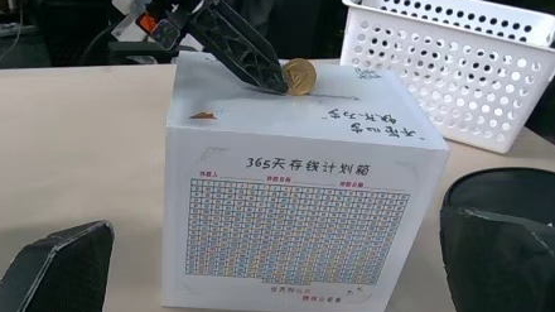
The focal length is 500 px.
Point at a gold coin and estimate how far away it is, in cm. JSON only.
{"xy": [299, 71], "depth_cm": 32.1}
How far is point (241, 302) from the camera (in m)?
0.334
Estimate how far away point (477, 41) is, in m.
0.532
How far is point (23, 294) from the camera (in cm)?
6.7
